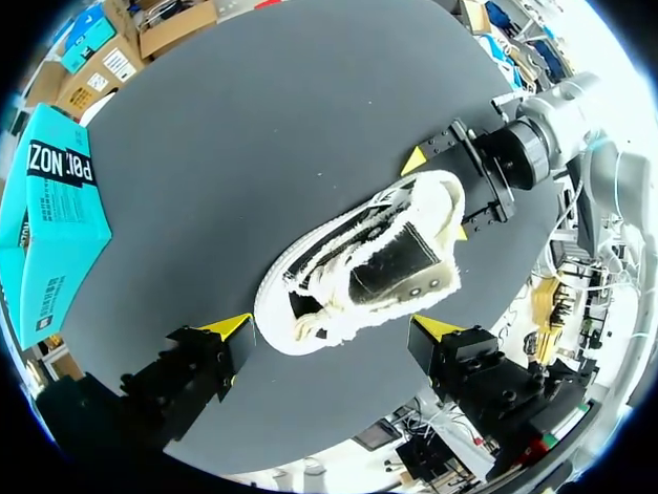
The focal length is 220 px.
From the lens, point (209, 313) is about 22.0cm away.
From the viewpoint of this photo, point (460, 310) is 28.0cm away.
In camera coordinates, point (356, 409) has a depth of 26.3cm.
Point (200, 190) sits 20.9cm from the camera.
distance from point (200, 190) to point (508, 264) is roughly 47.6cm
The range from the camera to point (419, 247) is 15.5cm.
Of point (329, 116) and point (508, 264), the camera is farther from point (508, 264).
